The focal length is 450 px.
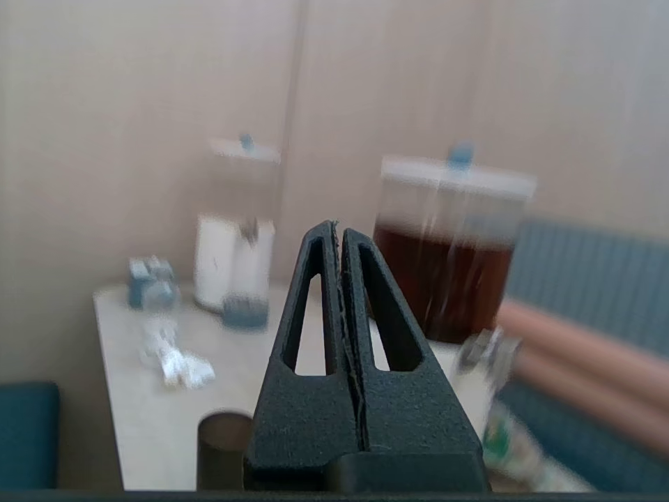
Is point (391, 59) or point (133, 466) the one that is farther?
point (391, 59)

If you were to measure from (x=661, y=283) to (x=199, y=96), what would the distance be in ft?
4.421

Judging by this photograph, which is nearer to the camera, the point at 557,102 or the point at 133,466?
the point at 133,466

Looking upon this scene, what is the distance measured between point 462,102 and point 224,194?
1.044m

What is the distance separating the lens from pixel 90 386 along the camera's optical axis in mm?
1317

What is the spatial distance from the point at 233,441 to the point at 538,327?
113.6 centimetres

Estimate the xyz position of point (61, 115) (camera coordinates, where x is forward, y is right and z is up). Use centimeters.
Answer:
(110.7, -70.0, 34.9)

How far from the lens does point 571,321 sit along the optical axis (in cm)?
141.7

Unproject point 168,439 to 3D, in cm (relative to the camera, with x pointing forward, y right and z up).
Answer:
(64.8, -24.5, -28.0)

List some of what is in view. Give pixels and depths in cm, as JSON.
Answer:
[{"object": "tap", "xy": [483, 352], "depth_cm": 53.5}, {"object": "cup", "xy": [223, 447], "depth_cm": 51.9}]

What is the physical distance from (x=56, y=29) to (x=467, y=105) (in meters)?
1.459

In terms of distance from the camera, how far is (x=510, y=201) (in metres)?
0.561

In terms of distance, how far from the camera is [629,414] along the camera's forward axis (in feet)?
3.951

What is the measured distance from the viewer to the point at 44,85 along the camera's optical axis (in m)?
1.069

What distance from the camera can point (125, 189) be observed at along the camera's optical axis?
124.3 centimetres

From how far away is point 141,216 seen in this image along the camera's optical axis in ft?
4.218

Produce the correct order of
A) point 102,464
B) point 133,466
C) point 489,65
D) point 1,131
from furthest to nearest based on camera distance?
1. point 489,65
2. point 102,464
3. point 1,131
4. point 133,466

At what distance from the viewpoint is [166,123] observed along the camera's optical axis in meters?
1.259
